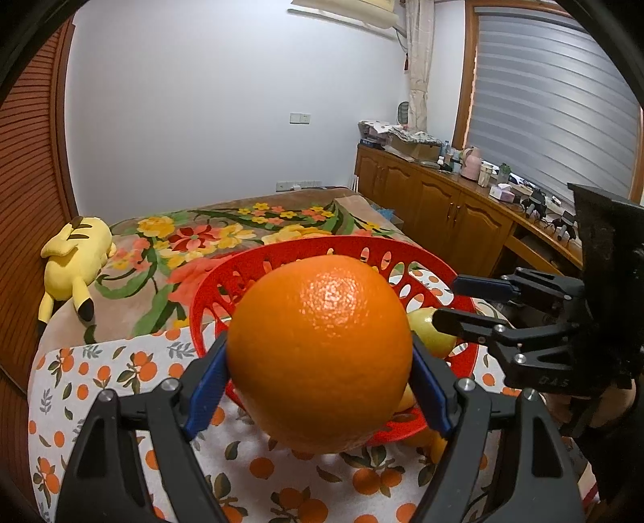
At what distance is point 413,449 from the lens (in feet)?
0.574

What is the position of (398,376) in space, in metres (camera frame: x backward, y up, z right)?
(-0.081, -0.040, 0.029)

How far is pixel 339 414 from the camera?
0.072 metres

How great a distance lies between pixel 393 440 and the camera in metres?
0.113

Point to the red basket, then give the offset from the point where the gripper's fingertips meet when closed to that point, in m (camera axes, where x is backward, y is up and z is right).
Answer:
(226, 278), offset (-0.089, 0.024, -0.088)

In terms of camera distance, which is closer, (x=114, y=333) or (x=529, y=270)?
(x=529, y=270)

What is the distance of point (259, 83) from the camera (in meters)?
1.457

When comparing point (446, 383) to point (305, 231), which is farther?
point (305, 231)

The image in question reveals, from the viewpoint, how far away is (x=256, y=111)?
1.594 metres

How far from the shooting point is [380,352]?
0.079m

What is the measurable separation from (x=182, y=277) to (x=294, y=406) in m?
0.823

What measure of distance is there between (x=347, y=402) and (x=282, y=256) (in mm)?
220

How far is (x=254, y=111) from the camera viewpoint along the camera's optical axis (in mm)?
1582

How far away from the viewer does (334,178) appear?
2.244 m

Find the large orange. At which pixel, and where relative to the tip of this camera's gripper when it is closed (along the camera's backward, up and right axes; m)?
(319,364), offset (0.057, 0.004, 0.000)

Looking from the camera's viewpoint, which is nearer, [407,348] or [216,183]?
[407,348]

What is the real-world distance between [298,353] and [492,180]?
183.2cm

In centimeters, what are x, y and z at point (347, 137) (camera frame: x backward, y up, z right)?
(-203.8, 118.3, 25.2)

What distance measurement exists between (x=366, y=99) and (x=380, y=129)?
418 mm
